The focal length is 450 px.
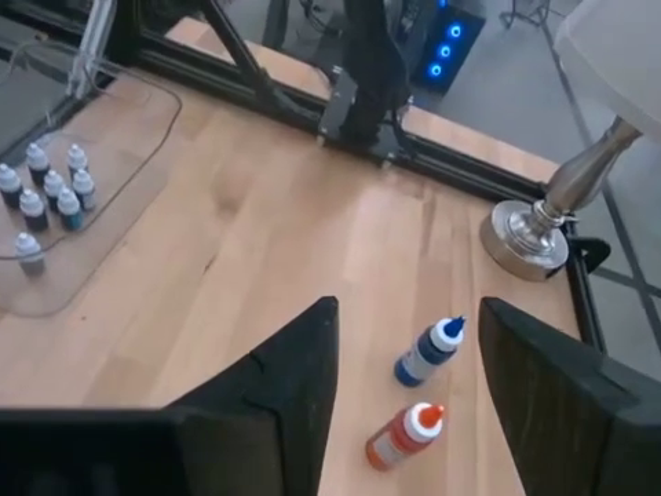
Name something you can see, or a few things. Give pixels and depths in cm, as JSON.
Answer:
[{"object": "blue bottle", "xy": [431, 350], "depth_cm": 41.5}, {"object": "red bottle", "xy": [406, 433], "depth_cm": 34.9}]

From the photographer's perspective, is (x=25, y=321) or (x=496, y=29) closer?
(x=25, y=321)

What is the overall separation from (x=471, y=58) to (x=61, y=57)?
3058 millimetres

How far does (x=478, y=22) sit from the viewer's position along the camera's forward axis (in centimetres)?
237.1

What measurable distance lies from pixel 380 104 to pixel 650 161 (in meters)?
3.221

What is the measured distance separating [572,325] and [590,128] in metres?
2.966

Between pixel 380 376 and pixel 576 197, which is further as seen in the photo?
pixel 576 197

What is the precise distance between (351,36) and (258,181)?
0.218 metres

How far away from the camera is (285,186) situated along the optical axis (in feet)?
1.970

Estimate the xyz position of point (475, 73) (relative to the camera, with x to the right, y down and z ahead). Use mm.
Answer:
(1004, -1200, 3002)

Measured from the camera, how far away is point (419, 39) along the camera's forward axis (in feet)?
7.821

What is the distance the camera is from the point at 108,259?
1.522 ft

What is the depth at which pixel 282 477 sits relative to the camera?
0.212ft

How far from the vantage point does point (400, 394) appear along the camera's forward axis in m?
0.460

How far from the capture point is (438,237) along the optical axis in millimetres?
623

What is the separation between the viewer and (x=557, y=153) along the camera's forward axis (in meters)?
2.624

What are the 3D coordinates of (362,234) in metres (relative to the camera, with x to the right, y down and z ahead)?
(0.044, -0.017, 0.585)

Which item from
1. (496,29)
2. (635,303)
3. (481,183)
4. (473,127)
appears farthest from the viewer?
(496,29)
